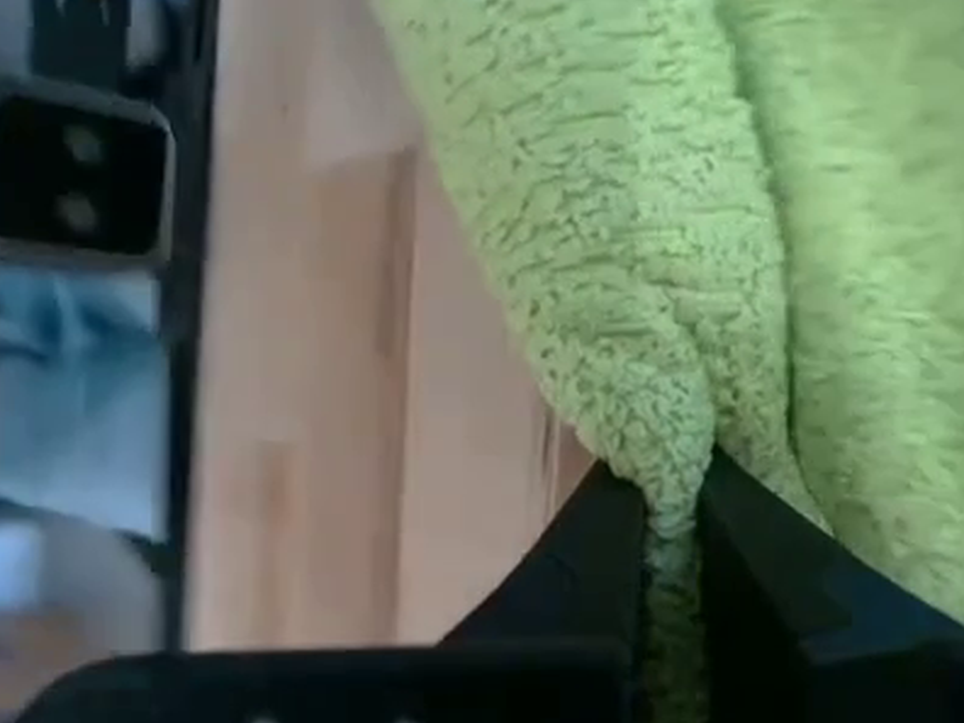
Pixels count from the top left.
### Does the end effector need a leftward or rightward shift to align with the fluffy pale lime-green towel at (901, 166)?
Right!

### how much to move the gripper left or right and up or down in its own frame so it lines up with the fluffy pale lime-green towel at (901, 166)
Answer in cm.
Move 3.3 cm right and 4.2 cm up.

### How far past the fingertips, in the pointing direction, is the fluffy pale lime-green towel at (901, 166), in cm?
Estimated 1.3 cm.

